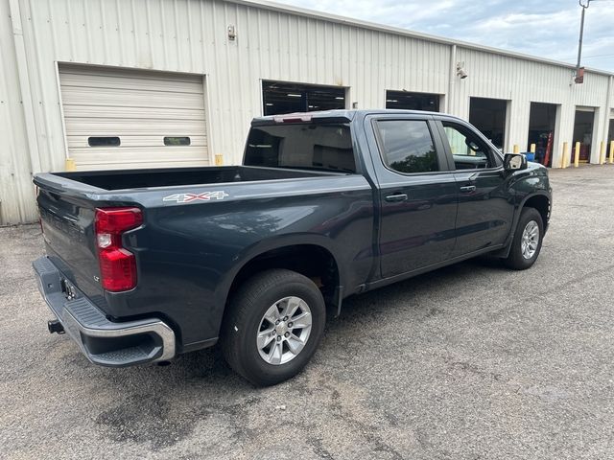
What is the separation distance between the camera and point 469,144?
5.08 meters

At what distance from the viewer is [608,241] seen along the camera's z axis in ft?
23.7

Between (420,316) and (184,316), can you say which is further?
(420,316)

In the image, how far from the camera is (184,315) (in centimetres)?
273

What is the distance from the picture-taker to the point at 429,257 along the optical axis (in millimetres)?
4332

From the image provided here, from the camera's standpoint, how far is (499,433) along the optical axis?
2617 mm

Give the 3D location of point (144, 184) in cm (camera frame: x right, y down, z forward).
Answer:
(-151, -42, 433)

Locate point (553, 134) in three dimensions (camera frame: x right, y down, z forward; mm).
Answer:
(11016, -4273, 20875)

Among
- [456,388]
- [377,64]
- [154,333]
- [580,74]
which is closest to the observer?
[154,333]

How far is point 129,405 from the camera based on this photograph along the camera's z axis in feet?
9.75

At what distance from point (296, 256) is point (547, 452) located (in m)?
1.98

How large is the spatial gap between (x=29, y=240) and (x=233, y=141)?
453cm

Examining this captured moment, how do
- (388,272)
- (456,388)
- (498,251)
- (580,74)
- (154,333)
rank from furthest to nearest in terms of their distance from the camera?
(580,74) > (498,251) > (388,272) > (456,388) > (154,333)

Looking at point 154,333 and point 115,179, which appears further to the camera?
point 115,179

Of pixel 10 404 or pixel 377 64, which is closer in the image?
pixel 10 404

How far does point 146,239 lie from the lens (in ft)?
8.25

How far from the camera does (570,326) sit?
4055mm

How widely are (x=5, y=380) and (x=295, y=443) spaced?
7.16 feet

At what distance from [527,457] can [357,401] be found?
3.26 feet

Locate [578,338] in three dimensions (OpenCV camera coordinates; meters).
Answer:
(2.22, 0.89, 3.81)

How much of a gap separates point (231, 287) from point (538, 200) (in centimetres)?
442

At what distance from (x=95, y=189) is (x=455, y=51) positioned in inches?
569

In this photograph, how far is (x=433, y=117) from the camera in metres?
4.46
